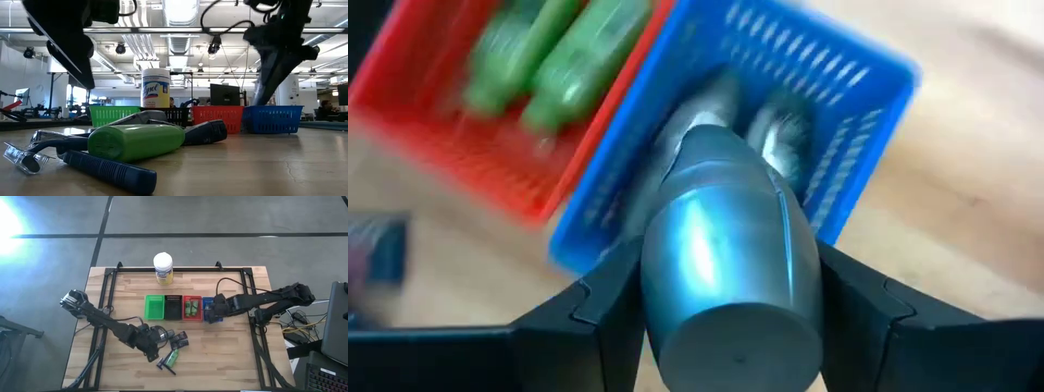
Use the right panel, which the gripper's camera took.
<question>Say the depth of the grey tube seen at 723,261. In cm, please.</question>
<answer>6.9 centimeters.</answer>
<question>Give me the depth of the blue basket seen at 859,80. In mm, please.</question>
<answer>171 millimeters.</answer>
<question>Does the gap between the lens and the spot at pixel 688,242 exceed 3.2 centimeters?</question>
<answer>Yes.</answer>
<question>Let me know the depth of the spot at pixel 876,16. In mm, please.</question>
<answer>215 millimeters.</answer>
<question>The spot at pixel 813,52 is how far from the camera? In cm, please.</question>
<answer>17.1 centimeters.</answer>
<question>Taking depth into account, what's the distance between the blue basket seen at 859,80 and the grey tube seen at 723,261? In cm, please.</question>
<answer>14.4 centimeters.</answer>
